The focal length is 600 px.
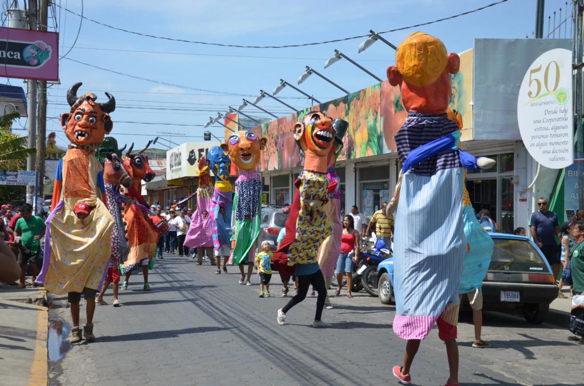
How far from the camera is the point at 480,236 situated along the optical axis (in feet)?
21.8

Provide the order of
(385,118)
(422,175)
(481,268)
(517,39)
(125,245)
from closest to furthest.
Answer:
1. (422,175)
2. (481,268)
3. (125,245)
4. (517,39)
5. (385,118)

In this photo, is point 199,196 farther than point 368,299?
Yes

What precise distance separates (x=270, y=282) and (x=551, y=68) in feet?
24.4

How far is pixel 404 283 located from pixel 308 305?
538 cm

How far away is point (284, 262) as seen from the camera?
27.4 ft

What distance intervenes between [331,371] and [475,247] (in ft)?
6.95

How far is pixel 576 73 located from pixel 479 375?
7931mm

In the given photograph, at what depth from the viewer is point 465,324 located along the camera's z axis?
8.88 m

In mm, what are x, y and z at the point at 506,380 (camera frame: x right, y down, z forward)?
(2008, 1752, 5648)

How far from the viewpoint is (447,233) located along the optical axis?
5.07 m

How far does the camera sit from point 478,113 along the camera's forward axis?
12703 mm

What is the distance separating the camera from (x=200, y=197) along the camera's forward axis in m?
18.5

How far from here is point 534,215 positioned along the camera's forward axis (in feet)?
38.3

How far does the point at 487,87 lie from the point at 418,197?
27.6 feet

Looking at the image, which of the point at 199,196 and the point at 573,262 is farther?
the point at 199,196

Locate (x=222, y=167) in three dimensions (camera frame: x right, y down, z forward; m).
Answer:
(-1.80, -0.65, 15.55)

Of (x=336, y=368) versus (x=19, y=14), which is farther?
(x=19, y=14)

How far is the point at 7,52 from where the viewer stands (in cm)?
1480

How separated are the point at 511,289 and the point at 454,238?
402 cm

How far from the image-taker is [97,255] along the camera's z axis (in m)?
7.43

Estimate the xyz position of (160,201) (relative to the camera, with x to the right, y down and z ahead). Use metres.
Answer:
(-10.89, 0.73, 50.03)

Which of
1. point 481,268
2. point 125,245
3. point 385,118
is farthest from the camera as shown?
point 385,118
